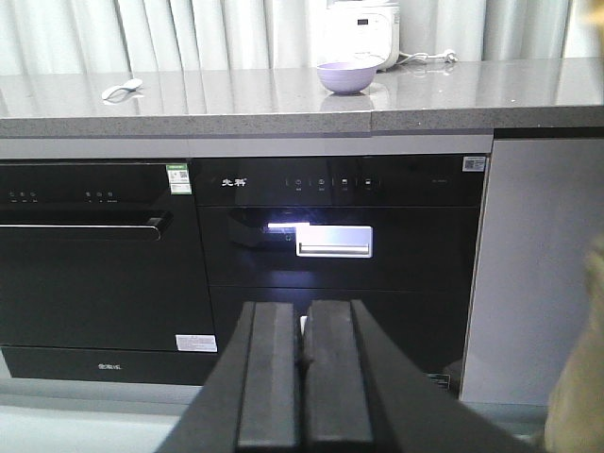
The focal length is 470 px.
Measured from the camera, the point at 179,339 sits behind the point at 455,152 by 10.6 in.
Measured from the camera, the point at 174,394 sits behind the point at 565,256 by 11.9 in.
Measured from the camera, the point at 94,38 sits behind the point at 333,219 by 22.1 in.
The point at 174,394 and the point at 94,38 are 45.3 in apart.
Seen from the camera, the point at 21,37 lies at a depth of 62.6 in.
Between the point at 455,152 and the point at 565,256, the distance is 12.6 in.
